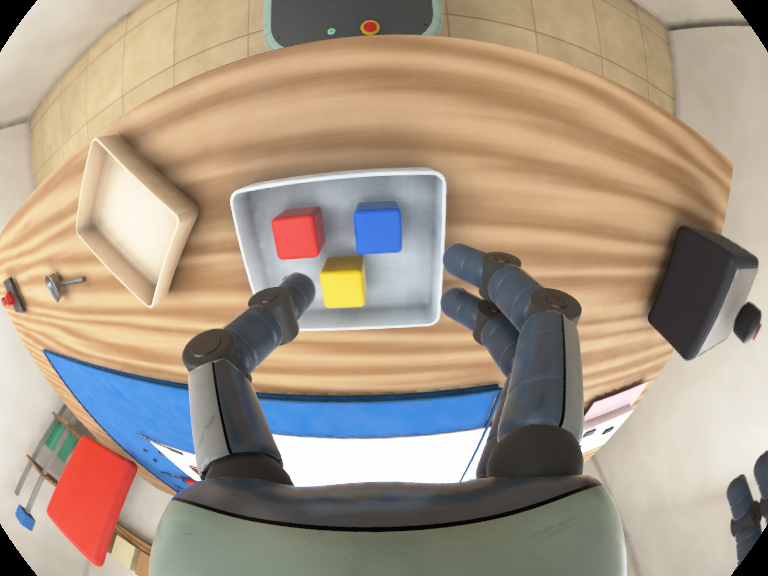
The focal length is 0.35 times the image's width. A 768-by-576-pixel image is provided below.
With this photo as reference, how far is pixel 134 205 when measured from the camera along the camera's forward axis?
195mm

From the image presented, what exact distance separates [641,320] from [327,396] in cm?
49.4

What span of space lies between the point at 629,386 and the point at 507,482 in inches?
25.39

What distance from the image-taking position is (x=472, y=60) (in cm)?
15.4

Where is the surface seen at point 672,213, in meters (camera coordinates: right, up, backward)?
(0.389, 0.101, -0.206)

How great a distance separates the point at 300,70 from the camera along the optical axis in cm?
15.7

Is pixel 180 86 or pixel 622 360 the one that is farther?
pixel 622 360

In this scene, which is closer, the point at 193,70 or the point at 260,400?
the point at 260,400

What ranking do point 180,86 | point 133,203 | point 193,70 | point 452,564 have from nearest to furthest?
point 452,564 < point 180,86 < point 133,203 < point 193,70

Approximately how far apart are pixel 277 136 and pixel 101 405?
88.7cm

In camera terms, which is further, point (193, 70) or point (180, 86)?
point (193, 70)

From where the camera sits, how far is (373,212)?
18.2 centimetres

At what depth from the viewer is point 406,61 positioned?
15.7cm

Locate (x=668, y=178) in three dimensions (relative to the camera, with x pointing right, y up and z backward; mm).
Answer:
(358, 138, -185)

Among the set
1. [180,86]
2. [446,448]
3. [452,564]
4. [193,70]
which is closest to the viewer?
[452,564]

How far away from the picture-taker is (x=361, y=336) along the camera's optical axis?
0.283 m

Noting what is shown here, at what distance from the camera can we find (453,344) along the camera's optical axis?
0.292m

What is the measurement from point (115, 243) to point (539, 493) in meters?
0.405

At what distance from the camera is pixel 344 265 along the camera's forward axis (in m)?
0.213

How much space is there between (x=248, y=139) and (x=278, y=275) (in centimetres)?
12.7

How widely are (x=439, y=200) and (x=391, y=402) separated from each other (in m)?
0.246

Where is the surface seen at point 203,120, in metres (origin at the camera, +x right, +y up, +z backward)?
(-0.158, 0.146, -0.169)

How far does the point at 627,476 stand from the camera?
3.338 ft
